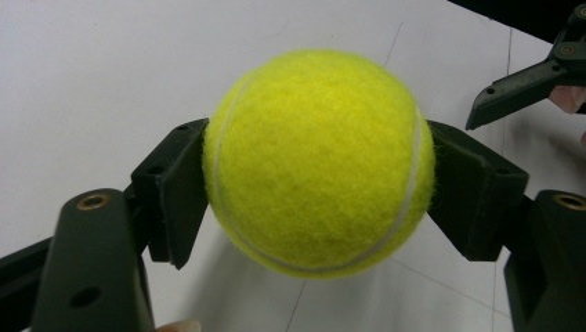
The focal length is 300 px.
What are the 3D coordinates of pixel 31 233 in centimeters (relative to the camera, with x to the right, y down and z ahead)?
(-10.8, 2.7, 12.2)

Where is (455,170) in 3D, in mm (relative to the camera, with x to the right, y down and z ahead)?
(47, 1, 86)

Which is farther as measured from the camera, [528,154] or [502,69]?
[502,69]

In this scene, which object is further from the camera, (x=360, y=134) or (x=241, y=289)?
(x=241, y=289)

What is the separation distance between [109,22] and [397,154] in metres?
0.196

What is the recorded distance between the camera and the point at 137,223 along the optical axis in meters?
0.074

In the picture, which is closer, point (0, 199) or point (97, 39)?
point (0, 199)

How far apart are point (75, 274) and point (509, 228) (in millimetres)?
96

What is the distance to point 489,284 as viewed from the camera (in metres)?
0.155

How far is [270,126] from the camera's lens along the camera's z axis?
0.078 meters

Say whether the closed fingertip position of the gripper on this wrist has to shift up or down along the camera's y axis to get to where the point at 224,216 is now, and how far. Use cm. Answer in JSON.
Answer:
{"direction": "down", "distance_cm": 2.0}

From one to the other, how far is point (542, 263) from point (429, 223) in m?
0.108

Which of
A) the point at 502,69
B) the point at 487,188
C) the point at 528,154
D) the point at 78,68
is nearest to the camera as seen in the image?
the point at 487,188

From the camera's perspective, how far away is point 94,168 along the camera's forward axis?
140 mm

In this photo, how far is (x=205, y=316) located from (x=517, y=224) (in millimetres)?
113

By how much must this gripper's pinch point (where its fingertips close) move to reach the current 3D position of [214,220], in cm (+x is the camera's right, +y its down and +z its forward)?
(-4.1, 3.0, 3.3)

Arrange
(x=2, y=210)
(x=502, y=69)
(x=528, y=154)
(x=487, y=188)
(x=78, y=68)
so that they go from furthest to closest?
(x=502, y=69)
(x=528, y=154)
(x=78, y=68)
(x=2, y=210)
(x=487, y=188)

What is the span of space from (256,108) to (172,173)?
2.7cm

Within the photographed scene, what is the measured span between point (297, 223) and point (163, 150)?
0.043 meters

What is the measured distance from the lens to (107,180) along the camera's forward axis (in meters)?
0.139

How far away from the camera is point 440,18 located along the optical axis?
0.871 ft

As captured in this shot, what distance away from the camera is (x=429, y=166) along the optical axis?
3.25 inches

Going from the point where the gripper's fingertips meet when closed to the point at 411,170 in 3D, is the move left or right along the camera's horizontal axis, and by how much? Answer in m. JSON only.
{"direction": "right", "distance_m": 0.026}

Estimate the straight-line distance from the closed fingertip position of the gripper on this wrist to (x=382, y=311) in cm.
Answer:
8.5

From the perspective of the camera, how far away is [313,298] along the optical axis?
0.134 m

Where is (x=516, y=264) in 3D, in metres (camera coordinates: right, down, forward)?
(0.054, 0.024, 0.072)

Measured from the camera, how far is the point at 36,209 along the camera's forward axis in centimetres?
12.7
